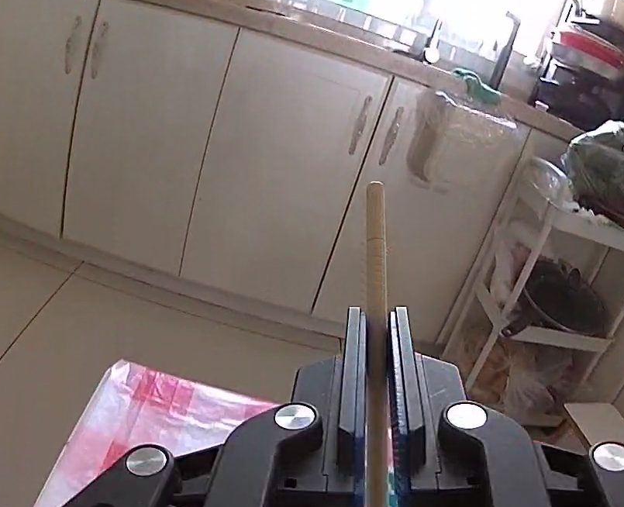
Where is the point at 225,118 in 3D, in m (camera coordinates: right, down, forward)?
(-0.207, -0.308, 1.071)

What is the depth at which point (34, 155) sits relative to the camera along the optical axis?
112.3cm

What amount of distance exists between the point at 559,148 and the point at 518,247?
0.957ft

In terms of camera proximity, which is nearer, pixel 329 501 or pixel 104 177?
pixel 329 501

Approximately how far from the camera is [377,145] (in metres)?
1.08

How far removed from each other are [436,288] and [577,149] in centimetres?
52.4

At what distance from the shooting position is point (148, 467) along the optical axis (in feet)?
0.23

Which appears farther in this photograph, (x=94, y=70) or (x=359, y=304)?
(x=359, y=304)

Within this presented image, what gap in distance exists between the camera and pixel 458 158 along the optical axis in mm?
968

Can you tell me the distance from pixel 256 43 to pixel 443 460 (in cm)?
105.7

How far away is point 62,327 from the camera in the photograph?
3.423 ft

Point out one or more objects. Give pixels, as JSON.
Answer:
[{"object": "pale wooden chopstick", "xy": [376, 286]}]

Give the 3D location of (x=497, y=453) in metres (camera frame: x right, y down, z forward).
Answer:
(0.029, 0.034, 0.069)

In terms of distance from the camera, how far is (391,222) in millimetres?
1159

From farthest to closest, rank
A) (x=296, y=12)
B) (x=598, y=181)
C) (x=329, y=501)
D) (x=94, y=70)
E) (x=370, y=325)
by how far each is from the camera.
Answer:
(x=296, y=12)
(x=94, y=70)
(x=598, y=181)
(x=370, y=325)
(x=329, y=501)

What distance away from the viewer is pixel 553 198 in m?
0.89

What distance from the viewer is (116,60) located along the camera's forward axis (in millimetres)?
1010

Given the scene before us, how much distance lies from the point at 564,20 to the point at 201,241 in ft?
4.61
